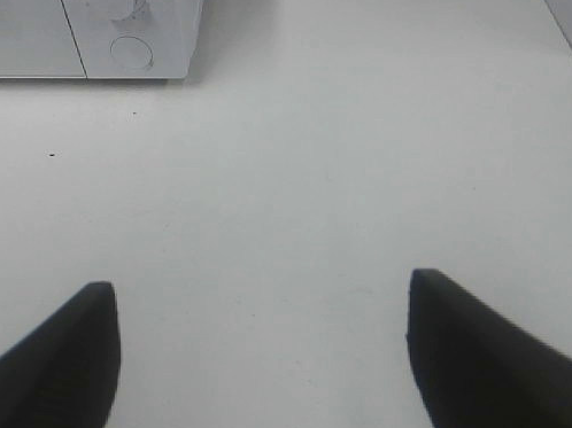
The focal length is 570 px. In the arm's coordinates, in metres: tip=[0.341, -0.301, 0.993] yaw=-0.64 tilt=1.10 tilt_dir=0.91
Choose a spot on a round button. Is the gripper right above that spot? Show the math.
Round button: at (131, 53)
Going straight down, the gripper lands: below the image
Error right in the image ≈ -0.091 m
Error up in the image ≈ 0.346 m
Image right, in the arm's axes = (cos(yaw), sin(yaw)) = (cos(-0.64), sin(-0.64)) = (0.802, -0.597)
Image up, in the arm's axes = (-sin(yaw), cos(yaw)) = (0.597, 0.802)
Move = error right × image right + error up × image up = -0.091 × (0.802, -0.597) + 0.346 × (0.597, 0.802) = (0.134, 0.332) m
Goal = tip + move = (0.341, -0.301) + (0.134, 0.332) = (0.475, 0.031) m
Length of the move = √(0.134² + 0.332²) = 0.358 m
Lined up (within 0.02 m)? 0.358 ≥ 0.02, so no
